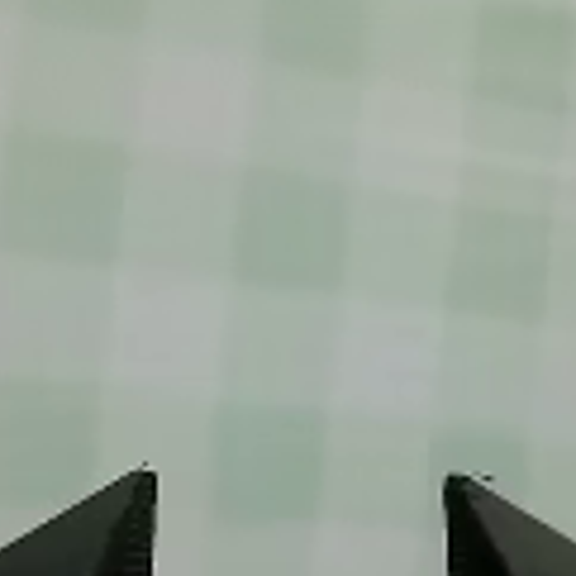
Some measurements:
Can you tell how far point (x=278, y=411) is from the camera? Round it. Roughly 38 cm
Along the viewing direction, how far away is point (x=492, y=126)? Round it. Roughly 40 cm
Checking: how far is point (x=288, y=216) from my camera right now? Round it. Roughly 38 cm
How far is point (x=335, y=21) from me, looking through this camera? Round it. Roughly 39 cm
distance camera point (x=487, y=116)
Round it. Roughly 40 cm
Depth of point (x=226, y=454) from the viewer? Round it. Roughly 37 cm
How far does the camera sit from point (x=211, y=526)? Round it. Roughly 37 cm
